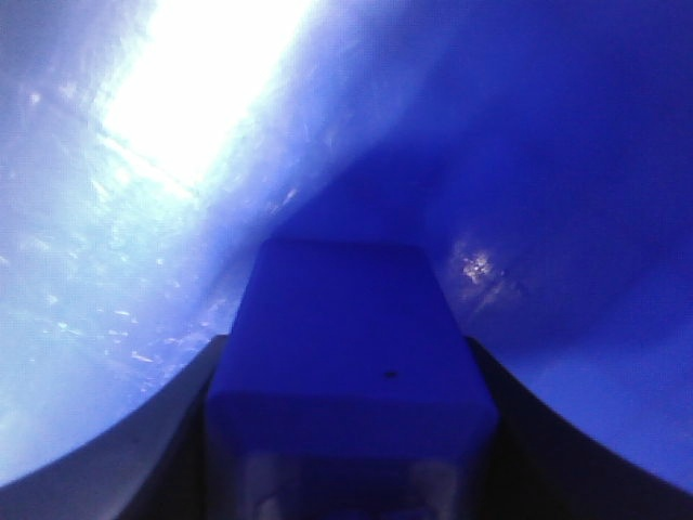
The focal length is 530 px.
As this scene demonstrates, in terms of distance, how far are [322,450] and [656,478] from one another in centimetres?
4.3

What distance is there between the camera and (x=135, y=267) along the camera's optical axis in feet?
0.496

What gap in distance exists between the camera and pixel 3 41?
132mm

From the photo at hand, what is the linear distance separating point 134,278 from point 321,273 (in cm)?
6.6

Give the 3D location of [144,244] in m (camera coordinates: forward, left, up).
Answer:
(0.151, 0.057, 0.000)

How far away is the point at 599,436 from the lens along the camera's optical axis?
6.79 inches

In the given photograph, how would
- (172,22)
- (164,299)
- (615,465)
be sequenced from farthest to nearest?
1. (164,299)
2. (172,22)
3. (615,465)

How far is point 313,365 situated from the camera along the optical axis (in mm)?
79

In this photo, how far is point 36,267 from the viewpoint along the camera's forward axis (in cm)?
15.1

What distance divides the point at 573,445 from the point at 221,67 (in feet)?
0.378

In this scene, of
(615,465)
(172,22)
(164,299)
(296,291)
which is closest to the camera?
(615,465)

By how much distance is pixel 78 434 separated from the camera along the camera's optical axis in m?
0.164

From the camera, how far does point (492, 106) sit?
0.469ft

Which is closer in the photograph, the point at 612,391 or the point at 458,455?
the point at 458,455

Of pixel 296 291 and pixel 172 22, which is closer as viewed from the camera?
pixel 296 291

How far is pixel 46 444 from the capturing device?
6.61 inches

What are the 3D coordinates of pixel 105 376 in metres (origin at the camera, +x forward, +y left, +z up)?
(0.161, 0.072, -0.040)

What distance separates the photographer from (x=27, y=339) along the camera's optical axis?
15.8 cm

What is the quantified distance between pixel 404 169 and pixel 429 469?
90mm

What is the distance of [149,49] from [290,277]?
7.0cm

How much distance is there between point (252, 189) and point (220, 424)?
81mm

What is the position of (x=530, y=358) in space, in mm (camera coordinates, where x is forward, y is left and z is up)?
(165, -56, -35)

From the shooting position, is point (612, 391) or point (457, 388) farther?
point (612, 391)
